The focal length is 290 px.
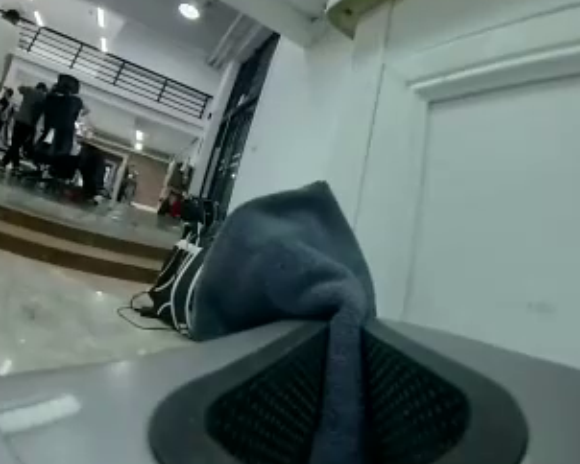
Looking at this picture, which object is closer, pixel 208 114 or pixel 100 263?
pixel 100 263

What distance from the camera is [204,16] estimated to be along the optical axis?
4.885m

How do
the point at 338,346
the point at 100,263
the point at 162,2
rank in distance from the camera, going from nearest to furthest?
the point at 338,346 → the point at 100,263 → the point at 162,2

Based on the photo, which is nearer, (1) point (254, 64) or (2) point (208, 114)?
(1) point (254, 64)

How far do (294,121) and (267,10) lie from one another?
1240 mm

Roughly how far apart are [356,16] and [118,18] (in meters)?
6.727

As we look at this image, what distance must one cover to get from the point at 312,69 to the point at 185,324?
2573 millimetres

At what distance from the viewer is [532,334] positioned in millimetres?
106

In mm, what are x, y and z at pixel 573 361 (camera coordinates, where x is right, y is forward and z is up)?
(120, 89, -65)

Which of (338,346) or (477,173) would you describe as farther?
(477,173)

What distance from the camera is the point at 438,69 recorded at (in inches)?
6.49

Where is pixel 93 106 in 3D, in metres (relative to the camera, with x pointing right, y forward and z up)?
(-4.363, 5.471, 2.497)

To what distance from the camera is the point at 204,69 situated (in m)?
6.182

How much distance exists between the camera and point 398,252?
6.94 inches

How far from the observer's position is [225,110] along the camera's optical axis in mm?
6236

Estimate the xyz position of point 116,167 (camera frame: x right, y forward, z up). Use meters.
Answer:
(-2.370, 3.680, 0.785)

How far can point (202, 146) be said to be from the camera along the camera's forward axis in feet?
20.342

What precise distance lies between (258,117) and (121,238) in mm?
2455

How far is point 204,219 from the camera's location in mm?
2972

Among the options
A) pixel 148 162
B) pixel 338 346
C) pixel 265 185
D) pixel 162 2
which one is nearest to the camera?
pixel 338 346

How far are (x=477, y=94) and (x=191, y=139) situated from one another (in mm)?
7374

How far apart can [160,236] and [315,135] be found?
1.493 metres

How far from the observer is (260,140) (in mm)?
3426
